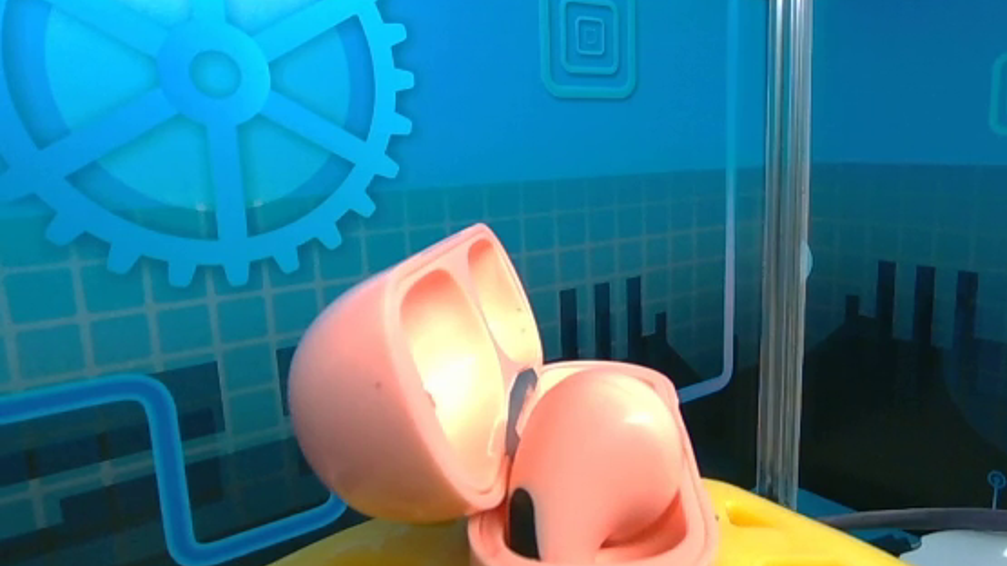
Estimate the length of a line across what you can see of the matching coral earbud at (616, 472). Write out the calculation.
True size ~ 1.7 cm
Endpoints: (515, 455), (679, 484)
Size in pixels = sqrt((679 - 515)**2 + (484 - 455)**2) = 167 px
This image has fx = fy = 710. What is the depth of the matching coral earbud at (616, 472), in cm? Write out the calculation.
Distance = focal length * true size / size in pixels = 710 * 1.7 / 167 = 7.2 cm
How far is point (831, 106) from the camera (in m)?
0.800
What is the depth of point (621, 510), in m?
0.068
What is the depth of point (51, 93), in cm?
42.3
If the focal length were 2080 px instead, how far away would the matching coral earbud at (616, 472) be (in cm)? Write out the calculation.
Distance = focal length * true size / size in pixels = 2080 * 1.7 / 167 = 21.2 cm
